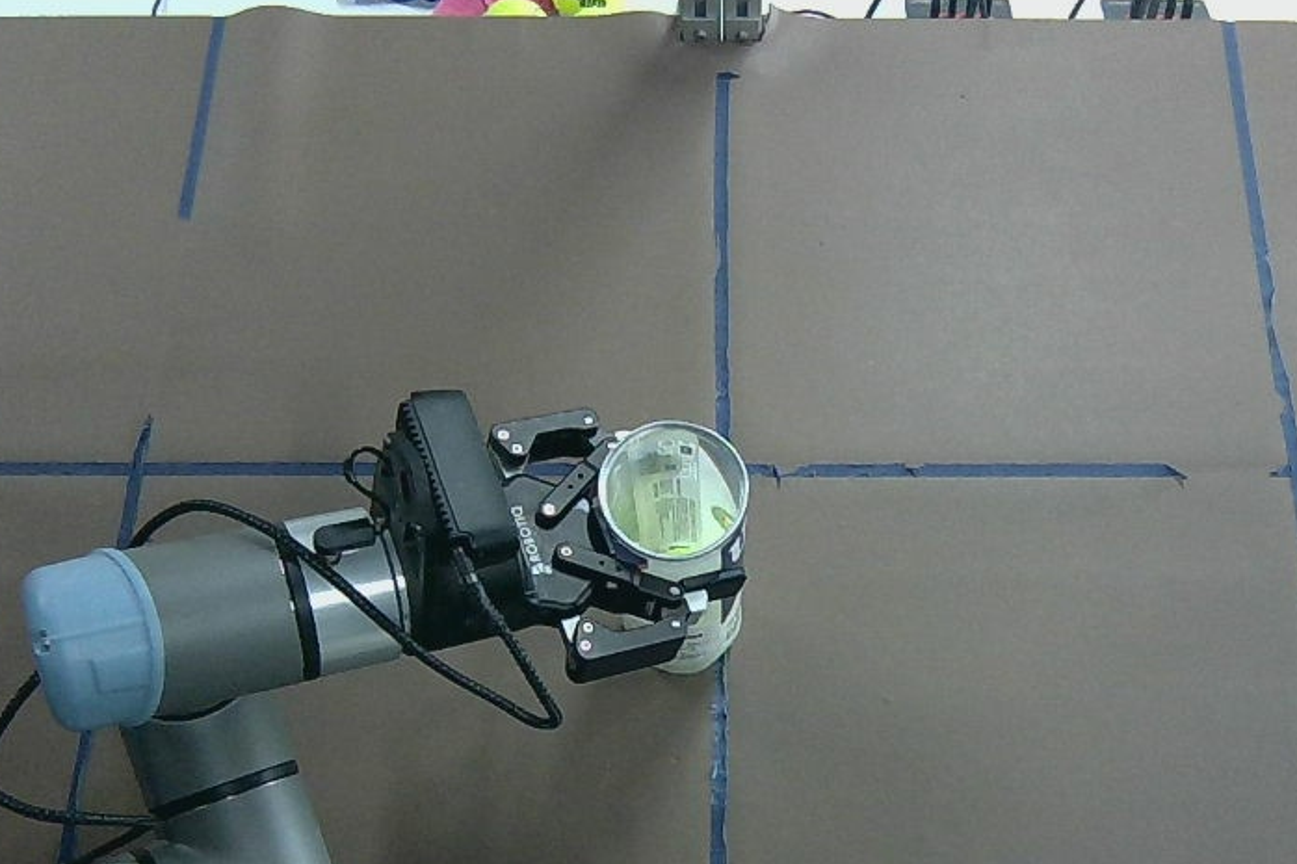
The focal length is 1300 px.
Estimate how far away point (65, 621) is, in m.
0.537
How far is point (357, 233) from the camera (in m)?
0.969
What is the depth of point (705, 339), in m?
0.935
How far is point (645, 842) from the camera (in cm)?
80.6
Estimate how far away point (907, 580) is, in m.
0.868
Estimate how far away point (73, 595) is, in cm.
54.2
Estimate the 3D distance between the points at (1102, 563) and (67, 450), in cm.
71.3
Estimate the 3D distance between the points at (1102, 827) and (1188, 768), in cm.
6.8
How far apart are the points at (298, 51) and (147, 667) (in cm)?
67.0
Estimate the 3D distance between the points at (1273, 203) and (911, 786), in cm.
53.4
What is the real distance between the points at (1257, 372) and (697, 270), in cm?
41.0
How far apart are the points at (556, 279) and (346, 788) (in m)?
0.396
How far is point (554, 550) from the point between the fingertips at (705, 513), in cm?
9.3
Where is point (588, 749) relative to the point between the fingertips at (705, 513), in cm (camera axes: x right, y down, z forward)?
-7.9, 13.9, 12.6
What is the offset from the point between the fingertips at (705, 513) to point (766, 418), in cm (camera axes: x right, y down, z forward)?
3.6, -8.5, 21.1
